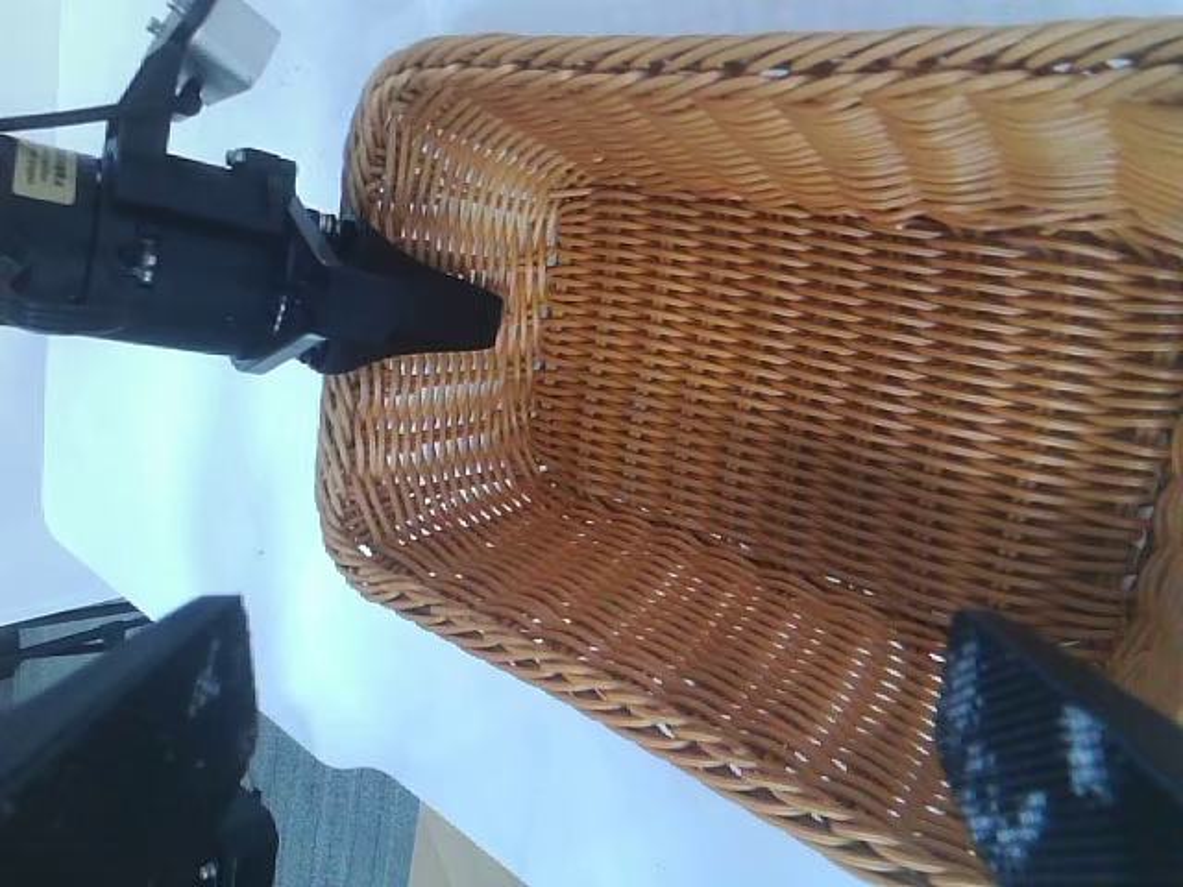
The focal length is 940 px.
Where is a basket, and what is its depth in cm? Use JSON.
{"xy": [777, 370], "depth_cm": 31.4}
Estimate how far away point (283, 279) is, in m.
0.30
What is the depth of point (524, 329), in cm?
37.1
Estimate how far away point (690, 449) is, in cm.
33.6
